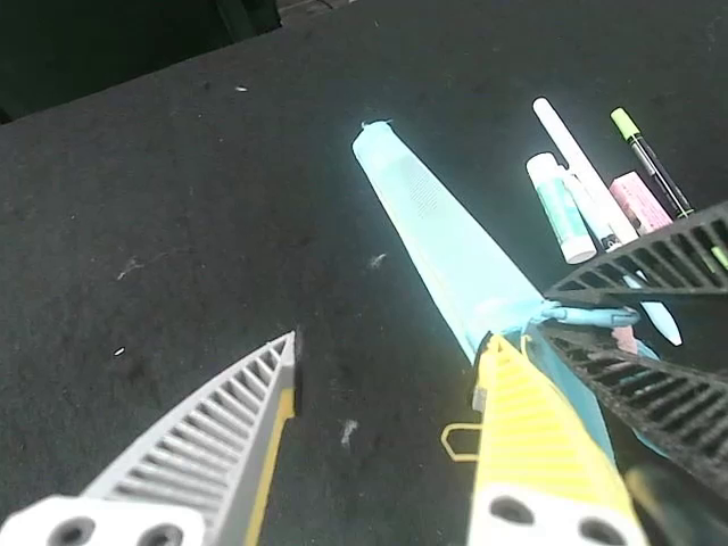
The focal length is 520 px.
i need the depth for the glue stick at <560, 211>
Report lengths in inches. No need to be exact. Leave out the unit.
Answer: 13
Compared with the spot at <100, 220>, is the spot at <184, 527> farther from the camera? Yes or no?
Answer: No.
Between the spot at <216, 474> and the spot at <100, 220>, how far is it? Report lengths in inches. No need to be exact. Leave out the unit.
Answer: 15
Can you measure the spot at <389, 64> to the spot at <198, 209>? Report lengths in inches. No need to be exact. Leave out the unit.
Answer: 8
